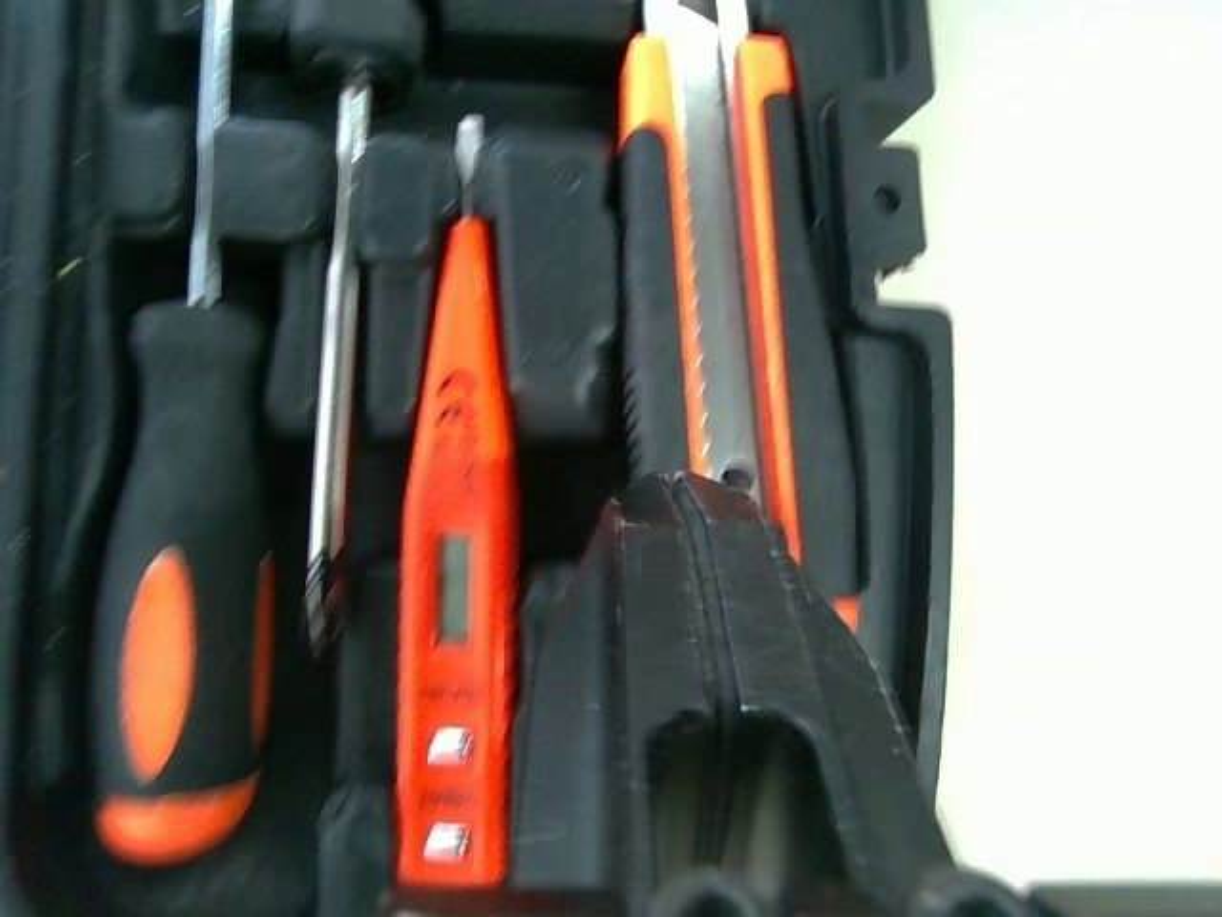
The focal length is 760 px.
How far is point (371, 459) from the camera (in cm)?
12.2
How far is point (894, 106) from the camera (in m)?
0.130
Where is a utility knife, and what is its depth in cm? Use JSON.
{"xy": [718, 287], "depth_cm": 12.6}
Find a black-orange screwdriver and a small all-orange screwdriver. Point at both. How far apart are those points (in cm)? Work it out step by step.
Black-orange screwdriver: pixel (178, 633), depth ~ 10.6 cm
Small all-orange screwdriver: pixel (455, 554), depth ~ 11.4 cm
Offset across the image ~ 3.9 cm
Depth offset = 11.4 - 10.6 = 0.8 cm
Straight-line distance = sqrt(offset across the image**2 + depth offset**2) = sqrt(3.9**2 + 0.8**2) = 4.0 cm
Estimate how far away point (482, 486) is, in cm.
11.6
